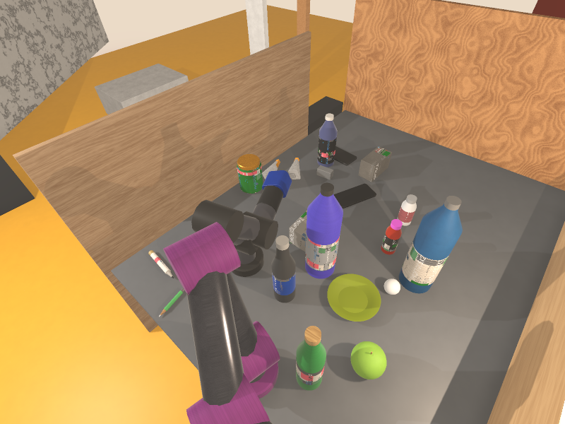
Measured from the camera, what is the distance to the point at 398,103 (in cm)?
137.7

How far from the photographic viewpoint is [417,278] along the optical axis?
0.829 m

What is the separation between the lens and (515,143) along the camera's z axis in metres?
1.161

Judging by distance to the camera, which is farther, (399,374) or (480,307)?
(480,307)

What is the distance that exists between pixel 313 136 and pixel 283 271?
32.67 inches

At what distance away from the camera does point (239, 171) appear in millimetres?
1113

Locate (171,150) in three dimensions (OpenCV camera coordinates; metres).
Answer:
(-0.423, -0.235, 1.212)

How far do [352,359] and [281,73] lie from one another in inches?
48.83

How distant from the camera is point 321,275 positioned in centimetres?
90.2

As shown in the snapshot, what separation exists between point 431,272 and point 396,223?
0.529ft

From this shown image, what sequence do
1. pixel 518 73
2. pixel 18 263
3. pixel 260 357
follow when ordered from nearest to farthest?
pixel 260 357, pixel 518 73, pixel 18 263

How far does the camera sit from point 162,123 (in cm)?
113.1

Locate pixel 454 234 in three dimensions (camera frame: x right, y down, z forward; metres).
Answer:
(0.380, 0.049, 0.704)

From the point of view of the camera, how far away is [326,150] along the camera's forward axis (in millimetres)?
1216

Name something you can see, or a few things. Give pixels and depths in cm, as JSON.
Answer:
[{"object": "bottle", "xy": [323, 233], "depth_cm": 77.2}, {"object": "pen", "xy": [172, 301], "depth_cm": 86.8}]

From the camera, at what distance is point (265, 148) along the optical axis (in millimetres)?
1648

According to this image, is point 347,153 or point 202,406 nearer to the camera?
point 202,406

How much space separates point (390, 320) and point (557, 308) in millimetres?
343
